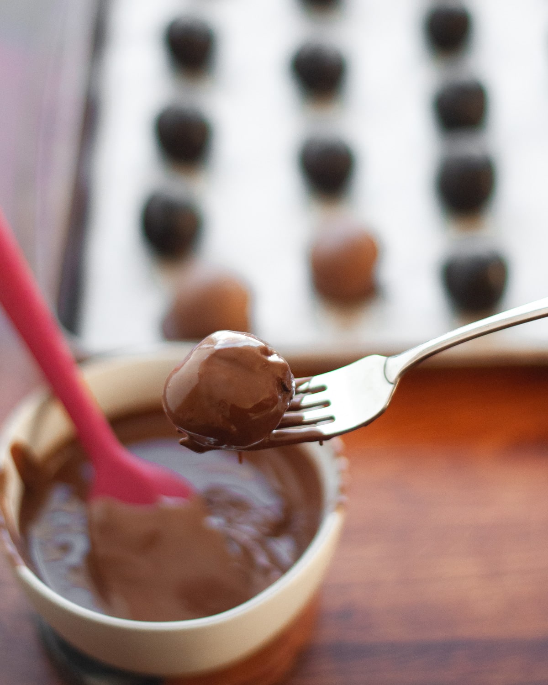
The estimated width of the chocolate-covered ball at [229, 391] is 3.5cm.
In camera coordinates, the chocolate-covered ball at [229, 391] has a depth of 29.7cm.
